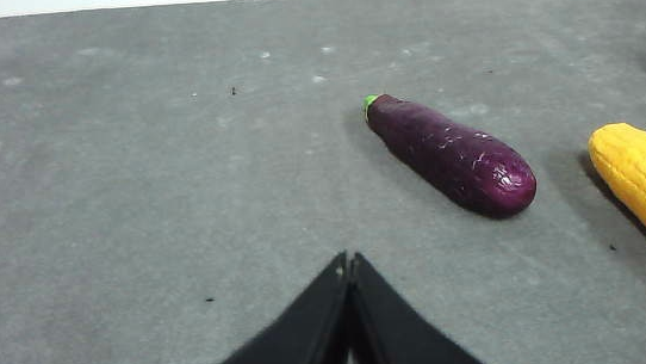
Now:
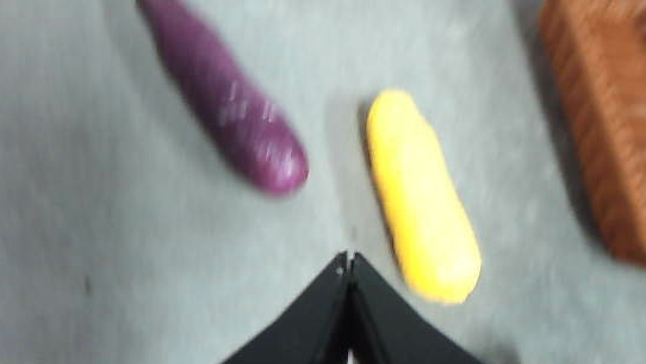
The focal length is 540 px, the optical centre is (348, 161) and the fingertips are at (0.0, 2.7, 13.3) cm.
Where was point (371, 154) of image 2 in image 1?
[605, 181]
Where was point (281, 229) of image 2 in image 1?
[527, 247]
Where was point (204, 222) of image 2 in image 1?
[447, 246]
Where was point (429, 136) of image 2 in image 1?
out of view
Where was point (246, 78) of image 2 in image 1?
[456, 124]
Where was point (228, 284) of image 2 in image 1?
[481, 289]
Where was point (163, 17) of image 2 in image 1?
[385, 108]
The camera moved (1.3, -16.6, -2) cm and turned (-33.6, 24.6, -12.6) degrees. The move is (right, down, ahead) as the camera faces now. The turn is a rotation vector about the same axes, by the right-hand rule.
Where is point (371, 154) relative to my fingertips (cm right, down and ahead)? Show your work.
Same point in image 1: (605, 181)
Lens distortion: small
Corrected for the turn = (605, 181) rotated by (33.6, -24.6, 12.6) degrees = (394, -119)
Shift in y = -119 − 154 = -273 px
Pixels from centre = -119 − 161 = -280 px
Depth = (focal length × move down − pixels from centre × move ahead) / shift = (540 × (-16.6) − (-280) × (-2)) / (-273) = (-8964 − 560) / (-273) = -9524 / (-273) = 34.9 cm
Right of the camera = (x − centre x) × depth / focal length = (371 − 348) × 34.9 / 540 = 1.5 cm
Down from the camera = (y − centre y) × depth / focal length = (154 − 161) × 34.9 / 540 = -0.5 cm
From the fingertips = (right, down, depth) − fingertips = (1.5, -0.5, 34.9) − (0.0, 2.7, 13.3) = (1.5, -3.2, 21.6) cm
Between the fingers? no
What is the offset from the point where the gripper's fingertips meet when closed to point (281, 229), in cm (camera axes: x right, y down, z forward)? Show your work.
Same point in image 1: (527, 247)
Lens distortion: small
Corrected for the turn = (527, 247) rotated by (33.6, -24.6, 12.6) degrees = (302, -72)
Shift in y = -72 − 229 = -301 px
Pixels from centre = -72 − 161 = -233 px
Depth = (focal length × move down − pixels from centre × move ahead) / shift = (540 × (-16.6) − (-233) × (-2)) / (-301) = (-8964 − 466) / (-301) = -9430 / (-301) = 31.3 cm
Right of the camera = (x − centre x) × depth / focal length = (281 − 348) × 31.3 / 540 = -3.9 cm
Down from the camera = (y − centre y) × depth / focal length = (229 − 161) × 31.3 / 540 = 3.9 cm
From the fingertips = (right, down, depth) − fingertips = (-3.9, 3.9, 31.3) − (0.0, 2.7, 13.3) = (-3.9, 1.2, 18.0) cm
Between the fingers? no
